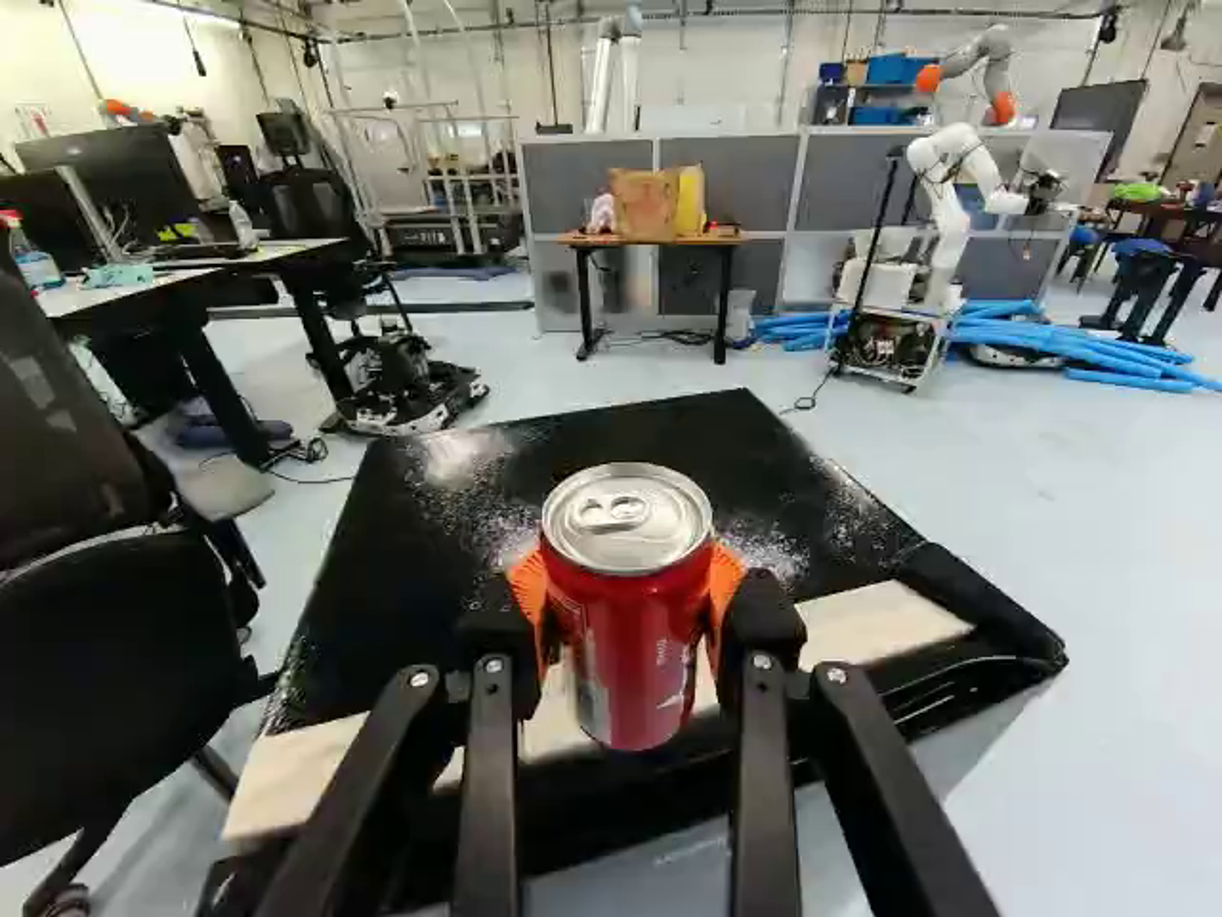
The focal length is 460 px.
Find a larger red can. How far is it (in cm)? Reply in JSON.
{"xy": [625, 545], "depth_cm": 13.7}
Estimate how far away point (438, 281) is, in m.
5.019
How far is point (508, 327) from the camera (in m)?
3.608
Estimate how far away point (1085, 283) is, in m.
4.283
